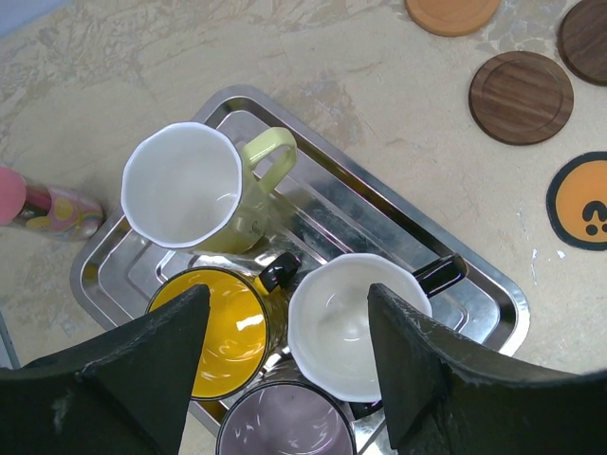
**Which lies at a greater distance from the gripper's fingertips, the pink-capped bottle or the silver tray located at (379, 213)?**
the pink-capped bottle

**The cream-green cup located at (180, 194) is where the silver tray located at (379, 213) has to end up. Which way does it move, left or right?**
left

**Against the yellow cup located at (213, 346), is the pink-capped bottle positioned right or left in this shot?**
left

**Image-space vertical direction needed to move the cream-green cup located at (180, 194) onto the yellow cup located at (213, 346): up or down?**
down

**Would the gripper's fingertips be short of the cream-green cup located at (180, 194) after a 30 centimeters push forward?**
nope

